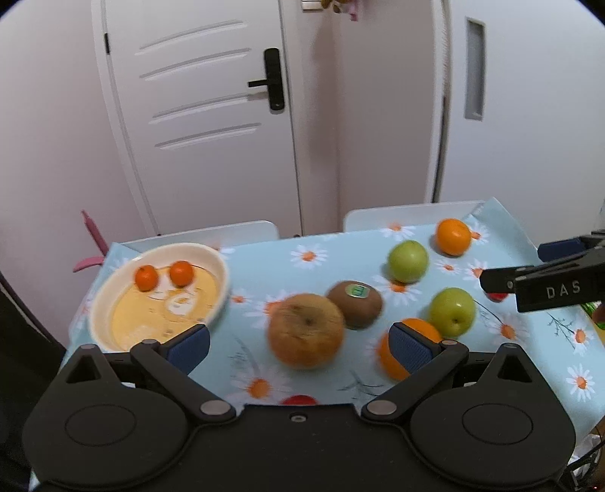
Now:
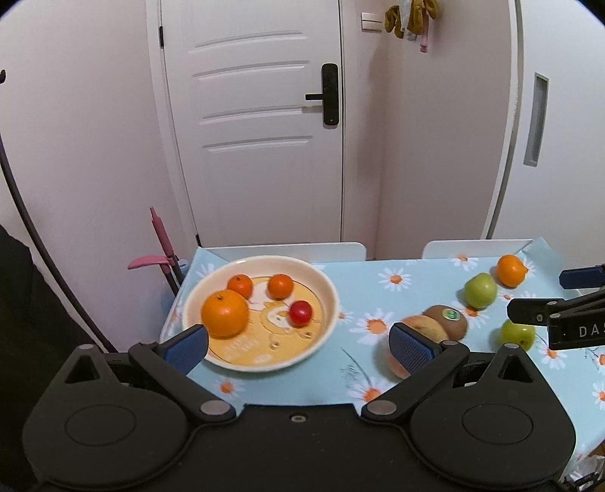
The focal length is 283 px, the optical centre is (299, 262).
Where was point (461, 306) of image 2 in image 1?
[385, 281]
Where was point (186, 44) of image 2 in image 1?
[131, 47]
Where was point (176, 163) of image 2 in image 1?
[130, 165]
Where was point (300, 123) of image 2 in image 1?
[246, 111]
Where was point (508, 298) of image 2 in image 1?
[450, 268]
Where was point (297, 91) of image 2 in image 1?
[241, 79]
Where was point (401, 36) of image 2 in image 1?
[338, 10]
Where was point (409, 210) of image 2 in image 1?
[361, 187]
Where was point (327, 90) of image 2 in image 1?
[270, 75]
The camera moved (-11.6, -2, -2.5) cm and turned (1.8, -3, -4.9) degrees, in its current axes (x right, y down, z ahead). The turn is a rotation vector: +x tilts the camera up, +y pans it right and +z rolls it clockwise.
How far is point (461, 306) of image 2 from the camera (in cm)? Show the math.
Match in image 1: (385, 281)
Lens distortion: too large to triangulate
Depth ≈ 36.8 cm
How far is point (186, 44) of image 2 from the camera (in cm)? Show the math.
Match in image 1: (131, 47)
Lens distortion: too large to triangulate
Depth ≈ 86.1 cm
